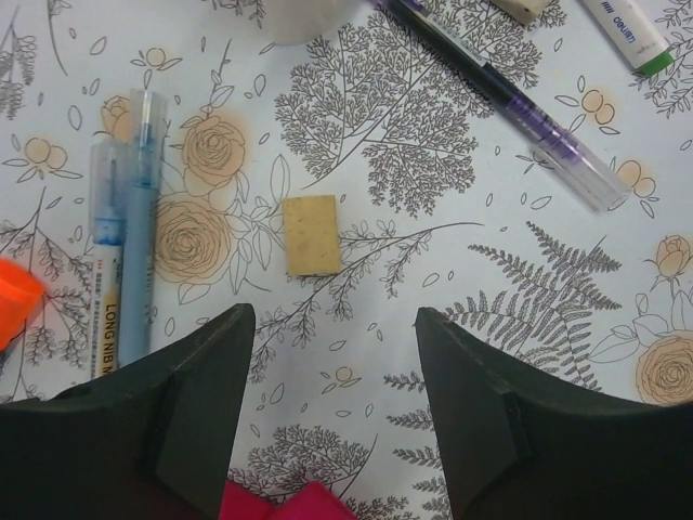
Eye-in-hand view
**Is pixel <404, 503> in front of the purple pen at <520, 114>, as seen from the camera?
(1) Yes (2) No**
2

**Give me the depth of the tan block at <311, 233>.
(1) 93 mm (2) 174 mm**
2

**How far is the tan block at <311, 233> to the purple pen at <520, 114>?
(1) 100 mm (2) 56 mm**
1

